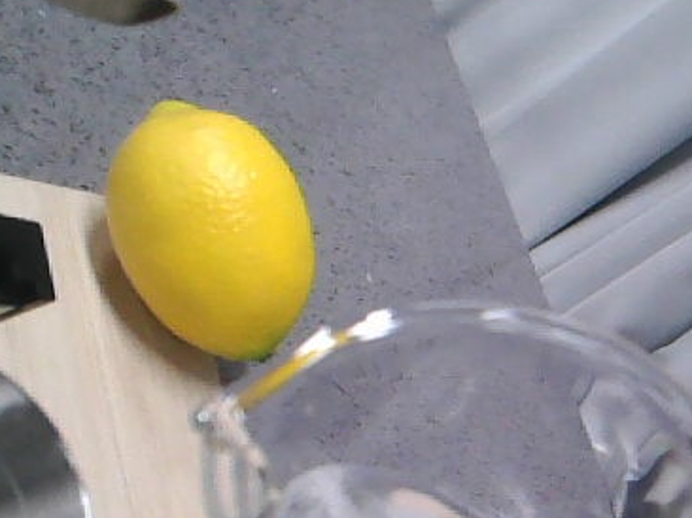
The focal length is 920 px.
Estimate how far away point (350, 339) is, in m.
0.10
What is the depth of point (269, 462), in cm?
9.9
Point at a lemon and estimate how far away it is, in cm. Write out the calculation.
Position in the image: (208, 224)
Endpoints: (122, 144), (301, 310)
Size in pixels = √((301 - 122)² + (310 - 144)²) = 244 px
Actual size ≈ 7.6 cm
Depth = focal length · actual size / size in pixels = 920 · 7.6 / 244 = 28.7 cm
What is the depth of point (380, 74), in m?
0.60
